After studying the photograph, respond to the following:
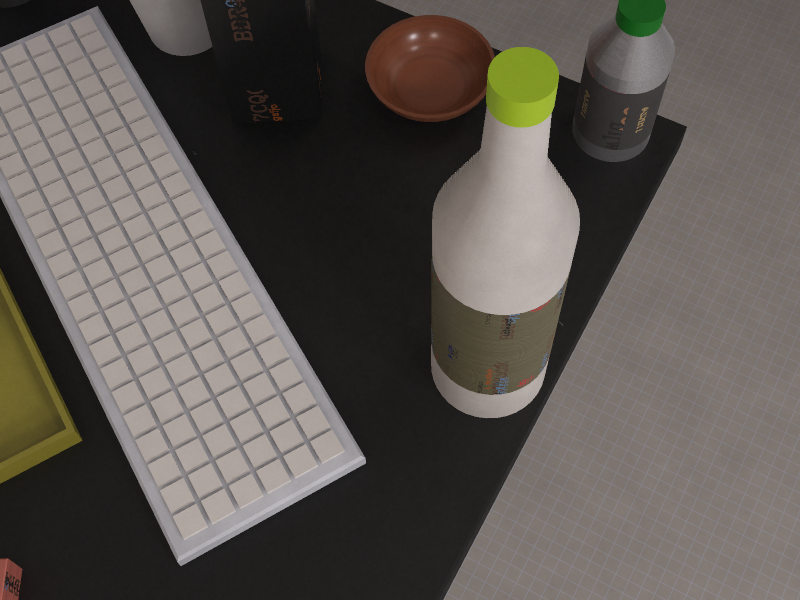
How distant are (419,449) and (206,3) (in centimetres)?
31.9

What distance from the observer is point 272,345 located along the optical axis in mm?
721

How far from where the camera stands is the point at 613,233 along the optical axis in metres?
0.77

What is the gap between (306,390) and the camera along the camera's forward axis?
706mm

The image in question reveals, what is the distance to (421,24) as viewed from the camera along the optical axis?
2.748ft

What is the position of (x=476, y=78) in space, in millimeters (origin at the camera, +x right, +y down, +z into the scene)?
(58, -167, 828)

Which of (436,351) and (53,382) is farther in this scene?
(53,382)

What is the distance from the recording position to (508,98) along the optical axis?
457 mm

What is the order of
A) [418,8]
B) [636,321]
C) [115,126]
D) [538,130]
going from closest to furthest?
[538,130] → [115,126] → [636,321] → [418,8]

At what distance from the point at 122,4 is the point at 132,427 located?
373mm

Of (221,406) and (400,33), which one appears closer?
(221,406)

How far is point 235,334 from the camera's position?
726 mm

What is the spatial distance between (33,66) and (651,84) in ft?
1.51

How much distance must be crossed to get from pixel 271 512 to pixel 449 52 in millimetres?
380

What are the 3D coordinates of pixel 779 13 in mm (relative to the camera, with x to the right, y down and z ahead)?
(578, -436, 1669)

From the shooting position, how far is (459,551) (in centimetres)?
67.3

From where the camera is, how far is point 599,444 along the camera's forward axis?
53.52 inches
